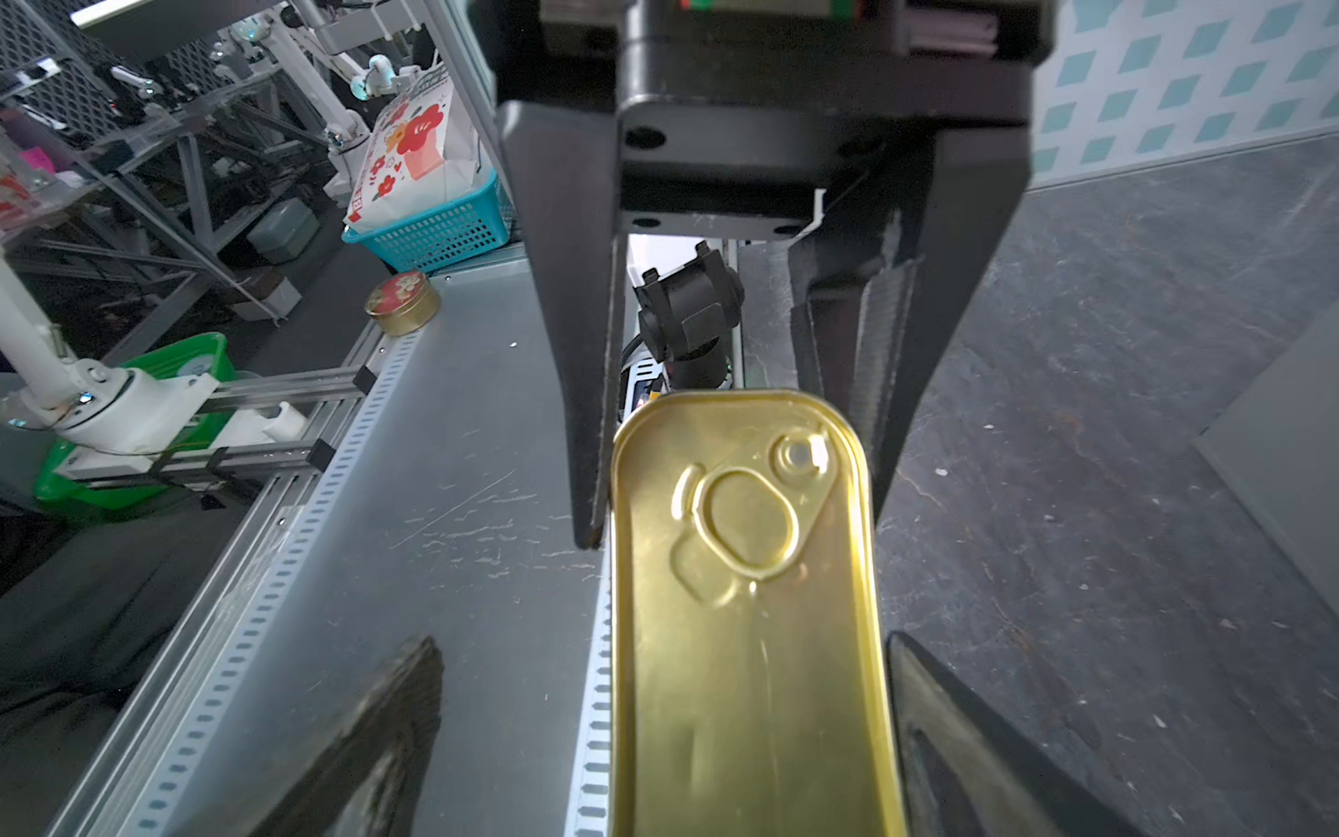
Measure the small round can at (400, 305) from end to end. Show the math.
Actual size ≈ 9.0 cm
Endpoints: (378, 322), (430, 284)
Size in the image = √((430 - 378)² + (322 - 284)²) = 64 px
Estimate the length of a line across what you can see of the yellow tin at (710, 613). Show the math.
Actual size ≈ 5.1 cm
Endpoints: (614, 613), (876, 613)
Size in the image = 876 - 614 = 262 px
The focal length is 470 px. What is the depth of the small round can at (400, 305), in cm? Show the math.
Depth = focal length × actual size / size in the image = 470 × 9.0 / 64 = 66.1 cm
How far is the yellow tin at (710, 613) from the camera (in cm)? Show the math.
Depth = focal length × actual size / size in the image = 470 × 5.1 / 262 = 9.1 cm
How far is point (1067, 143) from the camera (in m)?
0.589
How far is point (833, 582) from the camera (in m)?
0.093
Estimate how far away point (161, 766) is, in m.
0.393
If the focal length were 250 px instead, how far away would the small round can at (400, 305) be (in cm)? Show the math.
Depth = focal length × actual size / size in the image = 250 × 9.0 / 64 = 35.2 cm
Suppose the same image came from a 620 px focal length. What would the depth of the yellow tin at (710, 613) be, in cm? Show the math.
Depth = focal length × actual size / size in the image = 620 × 5.1 / 262 = 12.1 cm
